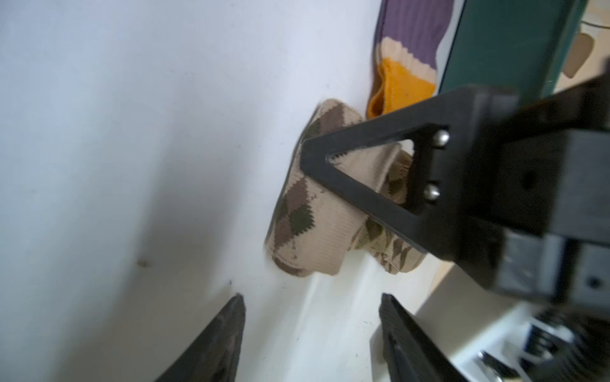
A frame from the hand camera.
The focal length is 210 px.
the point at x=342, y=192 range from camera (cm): 10.4
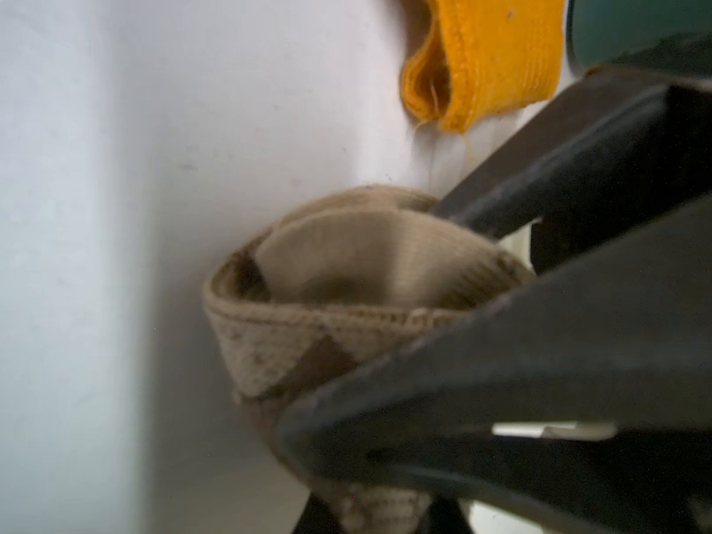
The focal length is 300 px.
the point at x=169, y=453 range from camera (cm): 7.1
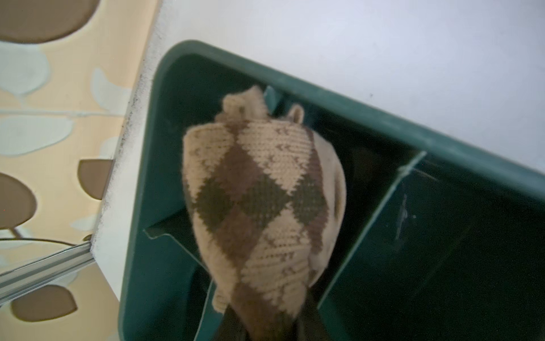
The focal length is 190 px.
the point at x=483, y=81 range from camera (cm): 10.8
